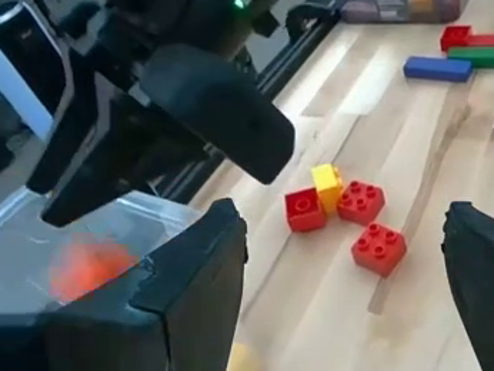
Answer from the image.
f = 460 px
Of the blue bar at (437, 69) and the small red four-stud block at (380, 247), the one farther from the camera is the blue bar.
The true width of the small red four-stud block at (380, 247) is 0.036m.
